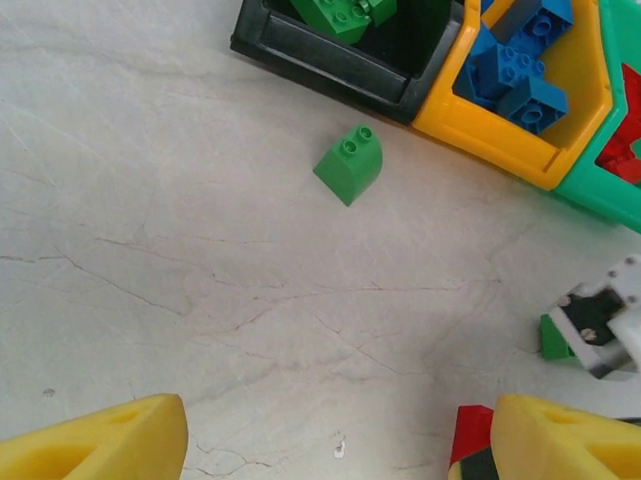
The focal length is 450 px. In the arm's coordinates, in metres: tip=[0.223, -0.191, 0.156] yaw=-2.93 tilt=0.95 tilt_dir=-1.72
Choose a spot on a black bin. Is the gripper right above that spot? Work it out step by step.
Black bin: pixel (319, 58)
Spot straight below the gripper: (207, 434)
Offset right in the image ≈ 0.033 m
Offset up in the image ≈ 0.204 m
Image right, in the arm's axes = (cos(yaw), sin(yaw)) = (cos(-2.93), sin(-2.93)) = (-0.978, -0.210)
Image up, in the arm's axes = (-sin(yaw), cos(yaw)) = (0.210, -0.978)
Move = offset right × image right + offset up × image up = 0.033 × (-0.978, -0.210) + 0.204 × (0.210, -0.978) = (0.011, -0.206) m
Goal = tip + move = (0.223, -0.191) + (0.011, -0.206) = (0.234, -0.397) m
Length of the move = √(0.011² + (-0.206)²) = 0.206 m
Lined up (within 0.02 m)? 0.206 ≥ 0.02, so no
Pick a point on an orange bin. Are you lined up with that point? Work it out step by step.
Orange bin: pixel (506, 146)
Spot straight below the gripper: (207, 434)
Offset right in the image ≈ 0.171 m
Offset up in the image ≈ 0.182 m
Image right, in the arm's axes = (cos(yaw), sin(yaw)) = (cos(-2.93), sin(-2.93)) = (-0.978, -0.210)
Image up, in the arm's axes = (-sin(yaw), cos(yaw)) = (0.210, -0.978)
Move = offset right × image right + offset up × image up = 0.171 × (-0.978, -0.210) + 0.182 × (0.210, -0.978) = (-0.129, -0.214) m
Goal = tip + move = (0.223, -0.191) + (-0.129, -0.214) = (0.094, -0.405) m
Length of the move = √((-0.129)² + (-0.214)²) = 0.250 m
Lined up (within 0.02 m)? 0.250 ≥ 0.02, so no
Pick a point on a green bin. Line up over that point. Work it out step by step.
Green bin: pixel (631, 204)
Spot straight below the gripper: (207, 434)
Offset right in the image ≈ 0.292 m
Offset up in the image ≈ 0.164 m
Image right, in the arm's axes = (cos(yaw), sin(yaw)) = (cos(-2.93), sin(-2.93)) = (-0.978, -0.210)
Image up, in the arm's axes = (-sin(yaw), cos(yaw)) = (0.210, -0.978)
Move = offset right × image right + offset up × image up = 0.292 × (-0.978, -0.210) + 0.164 × (0.210, -0.978) = (-0.251, -0.222) m
Goal = tip + move = (0.223, -0.191) + (-0.251, -0.222) = (-0.028, -0.413) m
Length of the move = √((-0.251)² + (-0.222)²) = 0.335 m
Lined up to begin with (within 0.02 m)? 0.335 ≥ 0.02, so no
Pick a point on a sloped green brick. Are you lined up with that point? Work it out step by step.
Sloped green brick: pixel (351, 164)
Spot straight below the gripper: (207, 434)
Offset right in the image ≈ 0.059 m
Offset up in the image ≈ 0.144 m
Image right, in the arm's axes = (cos(yaw), sin(yaw)) = (cos(-2.93), sin(-2.93)) = (-0.978, -0.210)
Image up, in the arm's axes = (-sin(yaw), cos(yaw)) = (0.210, -0.978)
Move = offset right × image right + offset up × image up = 0.059 × (-0.978, -0.210) + 0.144 × (0.210, -0.978) = (-0.027, -0.153) m
Goal = tip + move = (0.223, -0.191) + (-0.027, -0.153) = (0.196, -0.344) m
Length of the move = √((-0.027)² + (-0.153)²) = 0.155 m
Lined up (within 0.02 m)? 0.155 ≥ 0.02, so no
